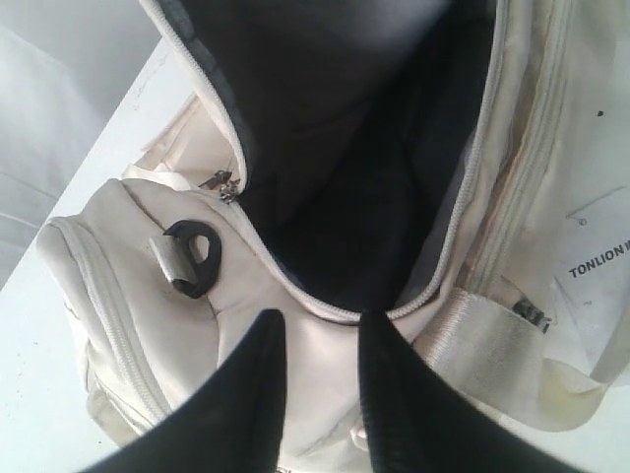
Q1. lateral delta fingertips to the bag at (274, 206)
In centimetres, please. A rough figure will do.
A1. To be in line with the bag at (274, 206), the fingertips should slide 3 cm to the left.

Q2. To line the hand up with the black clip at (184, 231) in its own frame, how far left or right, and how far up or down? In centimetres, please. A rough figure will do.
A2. The in-plane displacement from the gripper axis to the black clip at (184, 231) amounts to 7 cm to the left and 3 cm down.

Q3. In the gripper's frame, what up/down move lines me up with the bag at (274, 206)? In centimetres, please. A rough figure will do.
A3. The up/down offset of the bag at (274, 206) from the tool axis, in the gripper's frame, is 5 cm down.

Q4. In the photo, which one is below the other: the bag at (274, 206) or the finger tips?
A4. In the photo, the finger tips are below the bag at (274, 206).

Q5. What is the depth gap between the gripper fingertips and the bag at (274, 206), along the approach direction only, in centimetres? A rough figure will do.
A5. To be level with the bag at (274, 206), the gripper must still advance 25 cm.

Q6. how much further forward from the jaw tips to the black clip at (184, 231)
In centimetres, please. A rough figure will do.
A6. The gripper's remaining advance to be level with the black clip at (184, 231) is 14 cm.

